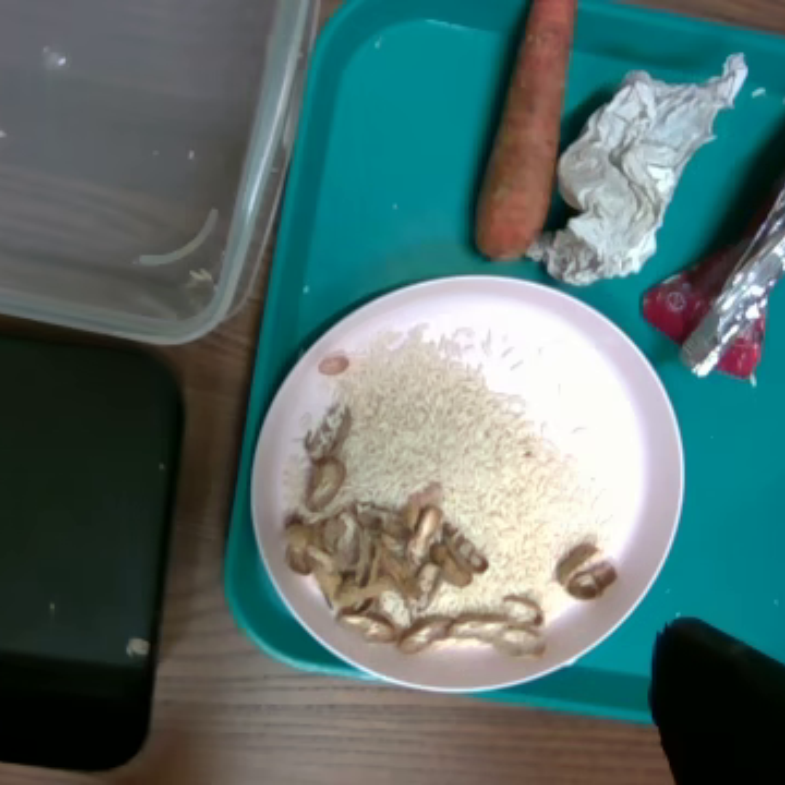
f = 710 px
Input: If you pull the carrot toward the centre of the photo, on which side of it are you, left or right?
Output: left
Input: If a spotlight crossed the photo starting at the right edge, would it light the plate at column 557, row 358 before or after lighting the centre?
Output: before
Input: If the photo were rotated a quarter turn counterclockwise, would the carrot end up nearer the bottom or top?
Output: top
